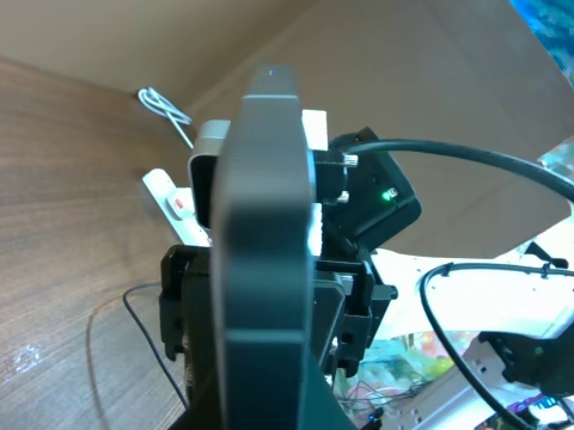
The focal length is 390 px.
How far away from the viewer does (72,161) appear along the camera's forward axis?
0.529 meters

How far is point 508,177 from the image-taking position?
0.921 meters

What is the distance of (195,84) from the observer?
99.5 cm

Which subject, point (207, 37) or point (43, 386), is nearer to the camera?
point (43, 386)

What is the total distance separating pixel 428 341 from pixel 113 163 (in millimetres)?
2087

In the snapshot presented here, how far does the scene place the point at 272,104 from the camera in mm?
72

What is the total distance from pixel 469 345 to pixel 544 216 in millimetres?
655

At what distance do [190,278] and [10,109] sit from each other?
1.581 ft

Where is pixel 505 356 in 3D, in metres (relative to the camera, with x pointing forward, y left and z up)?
(0.390, -0.216, -0.140)

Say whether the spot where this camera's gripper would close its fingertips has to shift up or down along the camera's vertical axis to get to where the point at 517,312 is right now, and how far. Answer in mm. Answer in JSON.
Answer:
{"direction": "down", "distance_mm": 47}

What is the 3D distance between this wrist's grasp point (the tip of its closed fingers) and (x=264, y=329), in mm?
48

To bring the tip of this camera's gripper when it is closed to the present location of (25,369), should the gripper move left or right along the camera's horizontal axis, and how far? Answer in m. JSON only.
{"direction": "left", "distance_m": 0.216}

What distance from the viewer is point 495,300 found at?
1.054ft

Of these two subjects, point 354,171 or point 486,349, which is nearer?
point 354,171

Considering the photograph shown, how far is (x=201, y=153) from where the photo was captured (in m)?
0.136

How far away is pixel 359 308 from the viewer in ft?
0.640

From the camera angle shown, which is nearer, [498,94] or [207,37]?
[207,37]

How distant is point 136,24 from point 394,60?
591 millimetres

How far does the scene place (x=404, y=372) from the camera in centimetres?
224.3

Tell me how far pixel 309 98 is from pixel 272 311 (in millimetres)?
998

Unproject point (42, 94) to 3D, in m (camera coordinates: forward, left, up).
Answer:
(0.559, 0.365, 0.179)

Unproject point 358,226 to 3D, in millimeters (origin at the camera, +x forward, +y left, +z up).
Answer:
(244, -44, -7)

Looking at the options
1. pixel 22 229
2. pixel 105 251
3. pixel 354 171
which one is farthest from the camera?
pixel 105 251

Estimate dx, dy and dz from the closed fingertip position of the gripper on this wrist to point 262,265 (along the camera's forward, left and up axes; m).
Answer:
(-0.046, -0.002, 0.028)

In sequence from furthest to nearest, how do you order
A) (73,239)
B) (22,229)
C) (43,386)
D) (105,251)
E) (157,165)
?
1. (157,165)
2. (105,251)
3. (73,239)
4. (22,229)
5. (43,386)

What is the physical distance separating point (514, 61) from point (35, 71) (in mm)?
959

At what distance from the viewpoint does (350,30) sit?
94.9 cm
